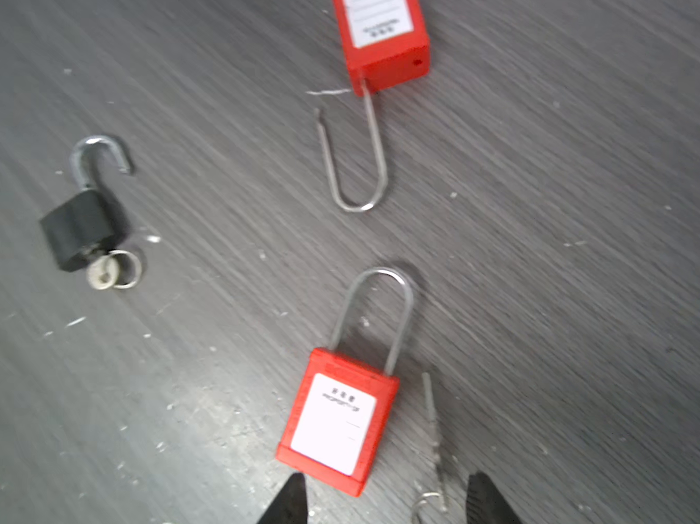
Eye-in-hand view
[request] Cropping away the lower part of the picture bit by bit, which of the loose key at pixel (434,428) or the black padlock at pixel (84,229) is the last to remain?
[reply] the black padlock
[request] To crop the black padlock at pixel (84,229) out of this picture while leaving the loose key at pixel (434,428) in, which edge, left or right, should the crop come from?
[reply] left
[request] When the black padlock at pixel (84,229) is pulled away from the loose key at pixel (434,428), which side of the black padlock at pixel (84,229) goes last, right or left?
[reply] right
